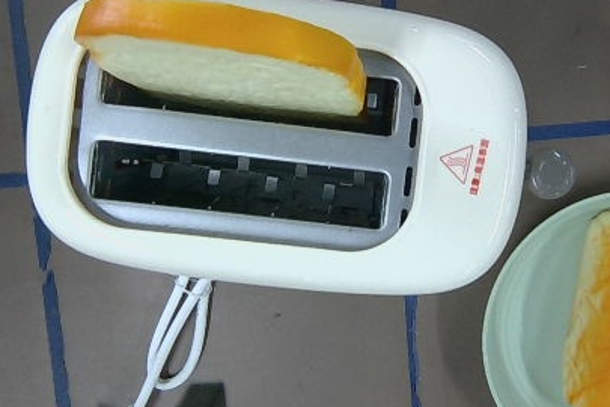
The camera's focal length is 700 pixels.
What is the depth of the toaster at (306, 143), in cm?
30.7
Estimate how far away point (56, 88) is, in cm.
30.4
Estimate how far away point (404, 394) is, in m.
0.49
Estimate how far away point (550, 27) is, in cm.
47.3
